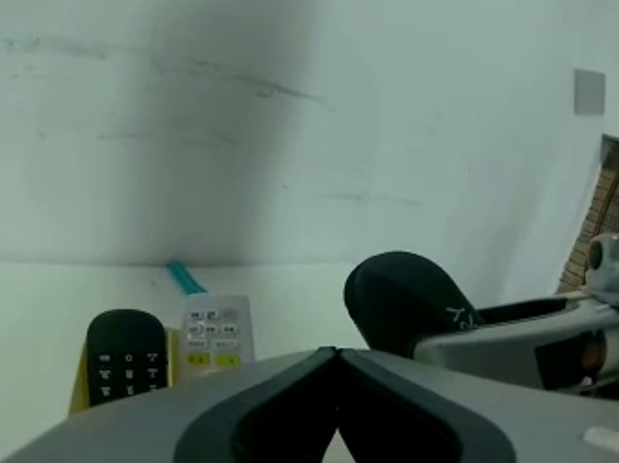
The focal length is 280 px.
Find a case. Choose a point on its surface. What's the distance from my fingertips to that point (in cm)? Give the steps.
Where the fingertips would meet: pixel (349, 350), depth ≈ 11.0 cm
Case: pixel (404, 300), depth ≈ 15.4 cm
Ahead = object depth − fingertip depth = 15.4 − 11.0 = 4.4 cm
Right of the fingertips ≈ 3.5 cm
Down from the fingertips ≈ -0.8 cm
Total distance = √(ahead² + right² + down²) = √(4.4² + 3.5² + (-0.8)²) = 5.7 cm
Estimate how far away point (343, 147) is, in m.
0.464
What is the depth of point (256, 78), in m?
0.351
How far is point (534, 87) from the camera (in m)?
0.748
